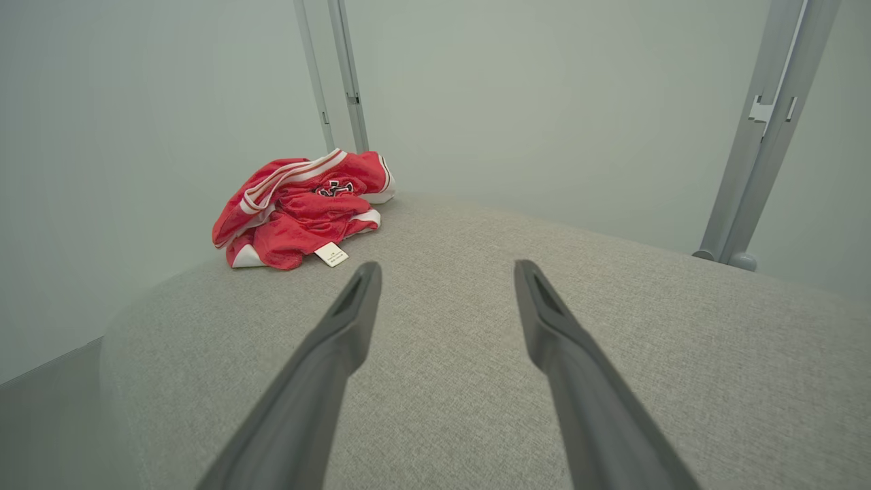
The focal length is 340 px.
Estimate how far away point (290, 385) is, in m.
0.066
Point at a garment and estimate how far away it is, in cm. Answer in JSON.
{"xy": [301, 206], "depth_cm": 42.0}
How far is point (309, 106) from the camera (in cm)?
97.5
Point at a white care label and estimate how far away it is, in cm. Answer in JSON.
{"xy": [334, 256], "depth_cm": 41.0}
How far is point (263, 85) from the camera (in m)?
0.865
